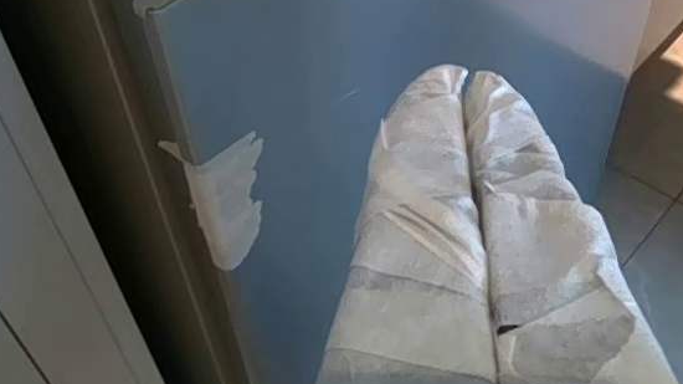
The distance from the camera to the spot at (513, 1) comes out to 0.59 meters.
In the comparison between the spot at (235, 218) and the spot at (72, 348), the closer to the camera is the spot at (235, 218).
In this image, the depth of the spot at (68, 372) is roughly 0.54 meters.
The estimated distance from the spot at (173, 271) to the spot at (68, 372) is 0.10 meters.
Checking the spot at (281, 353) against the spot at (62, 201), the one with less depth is the spot at (62, 201).
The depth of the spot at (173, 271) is 0.53 meters.
